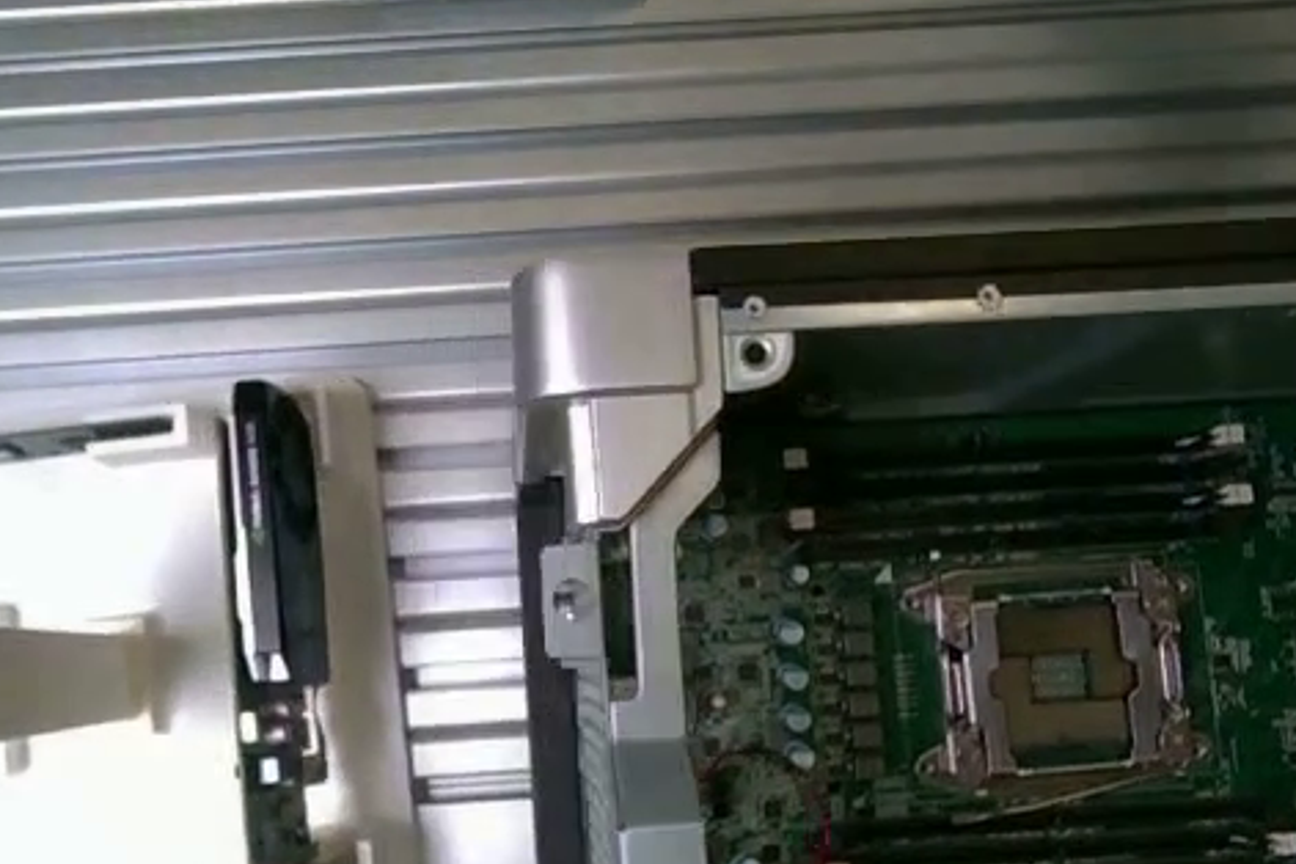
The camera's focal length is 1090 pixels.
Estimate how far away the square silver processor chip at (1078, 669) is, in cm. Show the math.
Real size: about 8.4 cm
Endpoints: (942, 683), (1183, 659)
Size in pixels = sqrt((1183 - 942)^2 + (683 - 659)^2) = 242 px
Distance from the camera = focal length * real size / size in pixels = 1090 * 8.4 / 242 = 37.8 cm
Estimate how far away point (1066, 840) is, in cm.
36.2
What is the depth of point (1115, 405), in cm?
37.3
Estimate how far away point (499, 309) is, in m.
0.403
